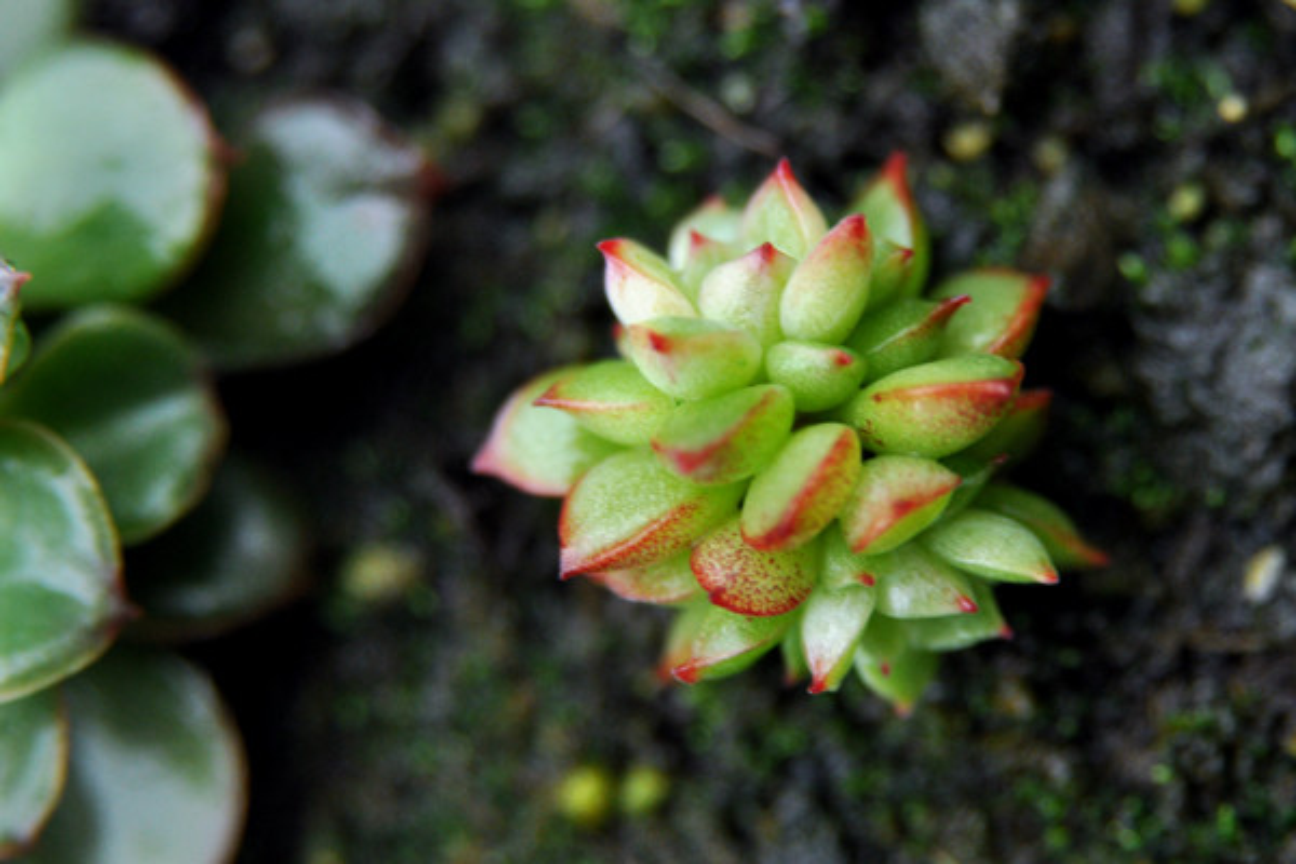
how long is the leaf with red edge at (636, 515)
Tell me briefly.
About 0.011 m.
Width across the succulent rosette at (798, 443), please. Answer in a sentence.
I'd say 0.036 m.
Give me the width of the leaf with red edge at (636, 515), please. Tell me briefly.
Approximately 0.007 m.
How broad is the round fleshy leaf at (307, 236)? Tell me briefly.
Close to 0.016 m.
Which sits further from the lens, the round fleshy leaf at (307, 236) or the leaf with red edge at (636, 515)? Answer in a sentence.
I'd go with the round fleshy leaf.
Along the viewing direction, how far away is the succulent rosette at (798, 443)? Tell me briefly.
0.097 m, roughly.
